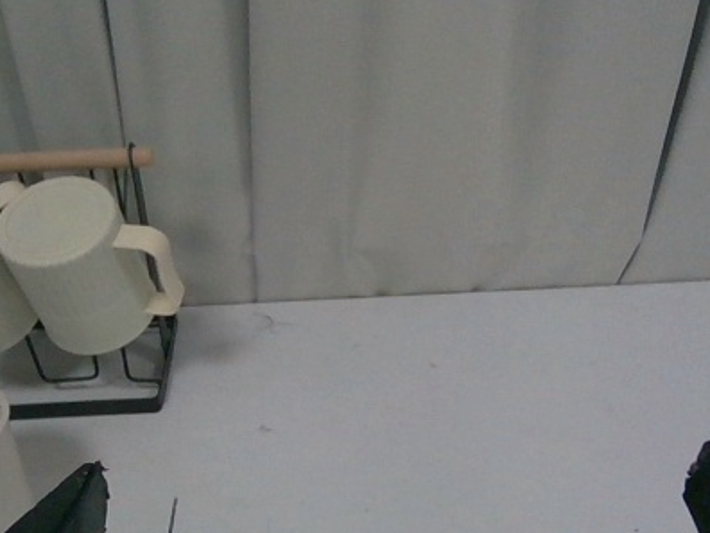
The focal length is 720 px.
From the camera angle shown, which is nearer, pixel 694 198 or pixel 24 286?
pixel 24 286

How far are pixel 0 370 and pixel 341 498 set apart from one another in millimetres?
293

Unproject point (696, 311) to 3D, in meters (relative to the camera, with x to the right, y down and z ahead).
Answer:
(0.300, 0.040, 0.645)

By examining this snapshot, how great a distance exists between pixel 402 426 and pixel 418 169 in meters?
0.21

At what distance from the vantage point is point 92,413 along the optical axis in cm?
50.4

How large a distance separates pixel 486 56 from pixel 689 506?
18.89 inches

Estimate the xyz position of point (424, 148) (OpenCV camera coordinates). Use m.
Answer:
(0.054, -0.093, 0.574)

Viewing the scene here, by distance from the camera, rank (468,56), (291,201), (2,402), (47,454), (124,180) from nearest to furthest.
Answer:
(2,402) < (47,454) < (124,180) < (468,56) < (291,201)

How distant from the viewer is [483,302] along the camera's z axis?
25.85 inches

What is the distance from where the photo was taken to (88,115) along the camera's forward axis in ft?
1.70

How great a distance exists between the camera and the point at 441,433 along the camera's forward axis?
0.50 m

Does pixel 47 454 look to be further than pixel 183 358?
No

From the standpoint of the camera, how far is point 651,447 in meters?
0.49

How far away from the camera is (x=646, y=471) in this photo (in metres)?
0.47

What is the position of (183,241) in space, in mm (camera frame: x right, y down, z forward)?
(-144, -21, 593)

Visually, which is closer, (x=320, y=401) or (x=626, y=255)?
(x=320, y=401)

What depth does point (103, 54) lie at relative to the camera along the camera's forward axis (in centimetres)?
49.5

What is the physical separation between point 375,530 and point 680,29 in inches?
16.08

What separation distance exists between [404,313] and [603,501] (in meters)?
0.24

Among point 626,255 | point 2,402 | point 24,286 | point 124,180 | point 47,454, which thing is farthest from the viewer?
point 626,255

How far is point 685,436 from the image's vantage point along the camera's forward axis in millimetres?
499

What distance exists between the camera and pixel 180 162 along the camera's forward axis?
551mm

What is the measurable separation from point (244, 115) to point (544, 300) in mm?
315
